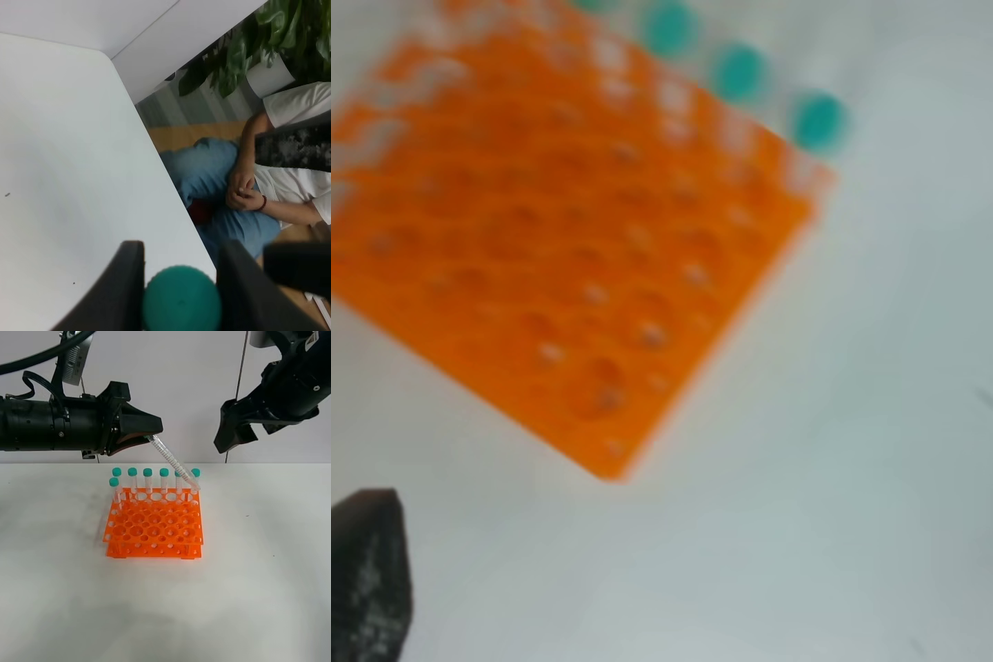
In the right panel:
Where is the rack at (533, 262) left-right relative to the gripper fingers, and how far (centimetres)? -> Estimate: 7.4 centimetres left.
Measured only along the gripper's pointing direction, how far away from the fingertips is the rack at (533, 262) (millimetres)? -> Estimated 249 millimetres.
